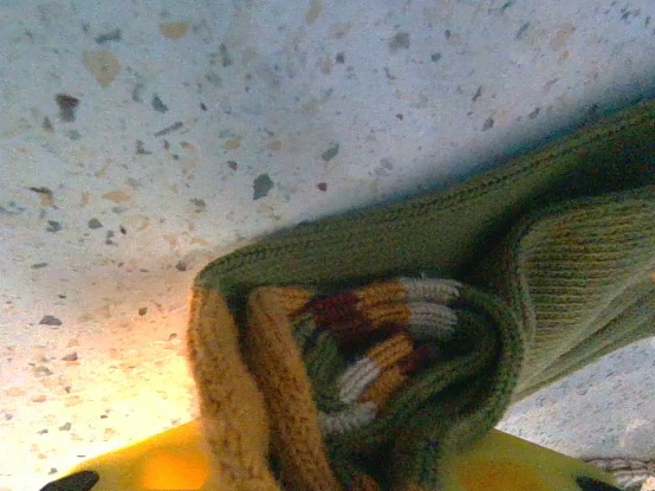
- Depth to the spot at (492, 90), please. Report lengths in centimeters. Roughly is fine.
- About 8 centimeters
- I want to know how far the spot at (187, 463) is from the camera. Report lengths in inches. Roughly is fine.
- About 3 inches
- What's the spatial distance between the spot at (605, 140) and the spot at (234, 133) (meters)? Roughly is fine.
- About 0.06 meters
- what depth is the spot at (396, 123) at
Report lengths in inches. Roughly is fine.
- About 3 inches
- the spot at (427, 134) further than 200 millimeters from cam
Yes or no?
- No
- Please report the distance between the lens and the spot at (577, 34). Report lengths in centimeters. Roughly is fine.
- About 8 centimeters
